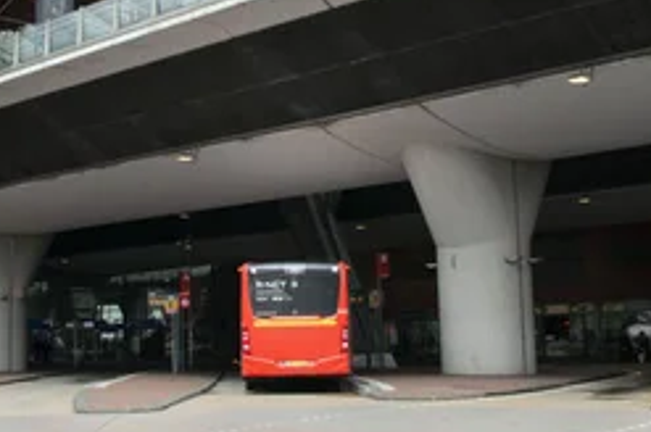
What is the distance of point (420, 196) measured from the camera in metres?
31.5

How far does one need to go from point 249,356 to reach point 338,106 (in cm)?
631

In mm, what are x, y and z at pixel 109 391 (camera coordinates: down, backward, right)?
(4162, -29183, -5153)

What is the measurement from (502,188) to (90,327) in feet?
144

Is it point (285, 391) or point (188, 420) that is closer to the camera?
point (188, 420)

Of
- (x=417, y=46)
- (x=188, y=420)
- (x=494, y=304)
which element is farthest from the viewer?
(x=494, y=304)

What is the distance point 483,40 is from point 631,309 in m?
28.2

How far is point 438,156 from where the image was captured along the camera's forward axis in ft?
101

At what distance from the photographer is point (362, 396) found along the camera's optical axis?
26.9 metres

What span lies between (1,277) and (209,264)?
1613 cm

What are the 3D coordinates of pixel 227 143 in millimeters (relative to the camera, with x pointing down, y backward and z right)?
(-1934, -32314, -2602)

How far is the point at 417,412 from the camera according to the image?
21977 mm

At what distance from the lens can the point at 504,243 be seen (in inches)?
1227

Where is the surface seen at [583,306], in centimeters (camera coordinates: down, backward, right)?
(377, -5178, 1081)

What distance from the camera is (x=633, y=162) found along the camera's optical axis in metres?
35.6

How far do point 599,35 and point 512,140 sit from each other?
6.87m

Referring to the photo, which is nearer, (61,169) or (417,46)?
(417,46)

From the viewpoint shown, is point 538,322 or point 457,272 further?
point 538,322

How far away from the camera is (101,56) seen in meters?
29.2

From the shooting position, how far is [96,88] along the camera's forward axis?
31.3 m

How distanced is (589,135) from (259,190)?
40.2 ft

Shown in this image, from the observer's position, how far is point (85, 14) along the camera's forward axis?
29.4 meters

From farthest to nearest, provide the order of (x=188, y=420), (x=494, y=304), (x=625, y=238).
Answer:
(x=625, y=238) → (x=494, y=304) → (x=188, y=420)
